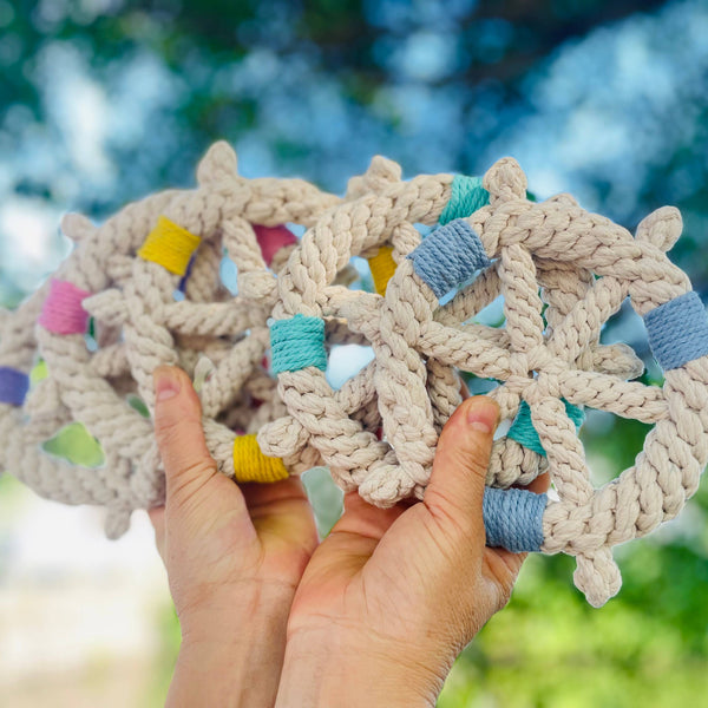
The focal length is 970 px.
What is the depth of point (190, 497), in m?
0.37
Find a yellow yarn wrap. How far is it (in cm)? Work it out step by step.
Position in the image: (170, 246)
Endpoints: (145, 238), (191, 254)
Span in pixels = sqrt((191 - 145)^2 + (254 - 238)^2) = 49 px
Physical span: about 1.9 cm
Depth = focal length * physical span / span in pixels = 970 * 1.9 / 49 = 37.6 cm
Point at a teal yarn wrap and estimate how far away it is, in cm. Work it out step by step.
Position in the image: (529, 431)
Endpoints: (506, 436), (583, 412)
Span in pixels = sqrt((583 - 506)^2 + (436 - 412)^2) = 81 px
Physical span: about 2.9 cm
Depth = focal length * physical span / span in pixels = 970 * 2.9 / 81 = 34.7 cm
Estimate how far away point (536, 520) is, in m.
0.33
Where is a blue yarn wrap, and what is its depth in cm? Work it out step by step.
Position in the image: (448, 256)
Endpoints: (421, 279), (476, 234)
Span in pixels = sqrt((476 - 421)^2 + (279 - 234)^2) = 71 px
Physical span: about 2.5 cm
Depth = focal length * physical span / span in pixels = 970 * 2.5 / 71 = 34.2 cm
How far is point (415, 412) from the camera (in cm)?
34.1
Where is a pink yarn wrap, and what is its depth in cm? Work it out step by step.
Position in the image: (64, 308)
Endpoints: (63, 281), (65, 333)
Span in pixels = sqrt((65 - 63)^2 + (333 - 281)^2) = 52 px
Physical span: about 2.1 cm
Depth = focal length * physical span / span in pixels = 970 * 2.1 / 52 = 39.2 cm
